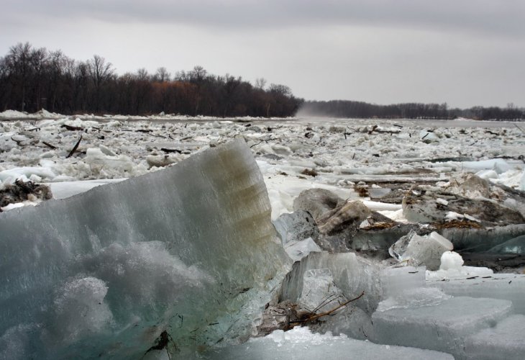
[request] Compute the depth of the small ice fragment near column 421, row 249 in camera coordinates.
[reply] 4.19 m
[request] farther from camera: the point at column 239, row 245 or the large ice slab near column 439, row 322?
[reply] the point at column 239, row 245
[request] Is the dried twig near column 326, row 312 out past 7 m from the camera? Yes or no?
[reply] no
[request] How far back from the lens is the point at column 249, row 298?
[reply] 3.16 m
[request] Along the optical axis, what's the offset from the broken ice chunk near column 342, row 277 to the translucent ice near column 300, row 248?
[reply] 0.62 m
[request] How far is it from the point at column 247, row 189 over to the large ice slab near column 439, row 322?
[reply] 1.06 m
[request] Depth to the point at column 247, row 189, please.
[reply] 3.39 m
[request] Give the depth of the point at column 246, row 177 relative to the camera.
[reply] 3.40 m
